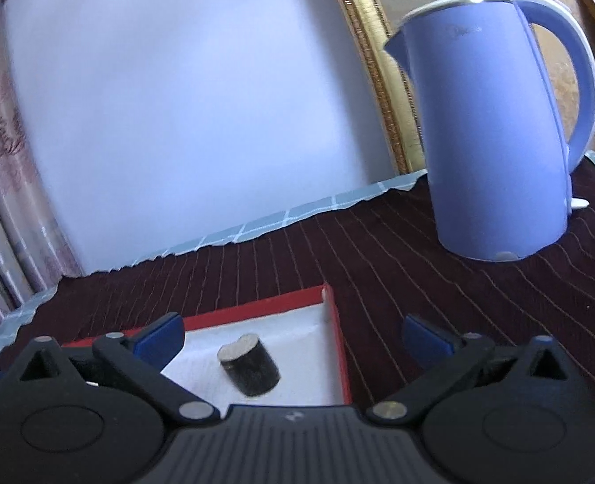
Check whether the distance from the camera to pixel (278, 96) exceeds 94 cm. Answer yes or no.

no

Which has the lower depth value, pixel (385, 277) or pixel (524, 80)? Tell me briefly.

I'd say pixel (524, 80).

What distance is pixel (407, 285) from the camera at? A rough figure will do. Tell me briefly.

The depth is 27 cm.

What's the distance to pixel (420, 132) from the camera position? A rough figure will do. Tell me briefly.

I'd estimate 62 cm.

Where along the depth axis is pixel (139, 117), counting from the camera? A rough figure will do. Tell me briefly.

83 cm, roughly.

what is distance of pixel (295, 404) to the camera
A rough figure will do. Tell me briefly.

I'd estimate 19 cm.

